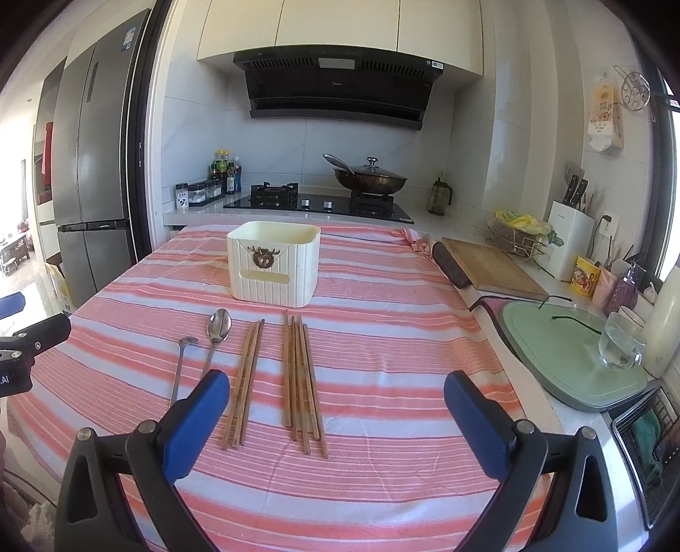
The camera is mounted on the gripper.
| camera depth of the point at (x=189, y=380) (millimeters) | 298 |
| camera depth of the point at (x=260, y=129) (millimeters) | 1183 |
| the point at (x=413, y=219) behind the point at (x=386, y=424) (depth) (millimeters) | 734 |
